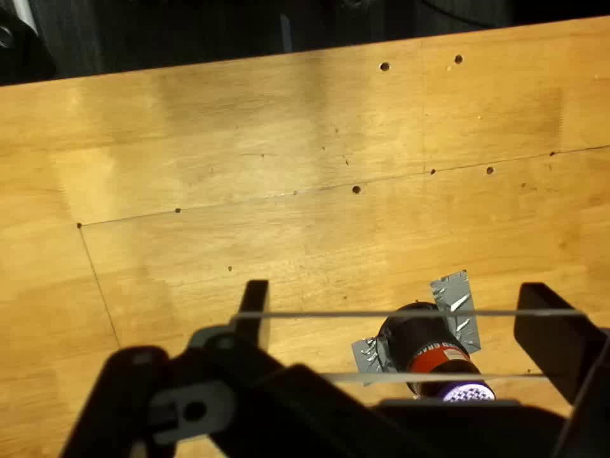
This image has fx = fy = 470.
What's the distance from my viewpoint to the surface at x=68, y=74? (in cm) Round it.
119
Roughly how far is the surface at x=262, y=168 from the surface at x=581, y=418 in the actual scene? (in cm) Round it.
44
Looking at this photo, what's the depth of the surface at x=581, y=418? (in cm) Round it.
8
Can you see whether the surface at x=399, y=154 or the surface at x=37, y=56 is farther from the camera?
surface at x=37, y=56
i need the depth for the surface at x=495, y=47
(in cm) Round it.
49
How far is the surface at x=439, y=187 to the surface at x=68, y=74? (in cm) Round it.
106
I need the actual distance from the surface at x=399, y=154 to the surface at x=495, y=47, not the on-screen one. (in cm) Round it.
15
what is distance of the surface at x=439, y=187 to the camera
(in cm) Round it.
54
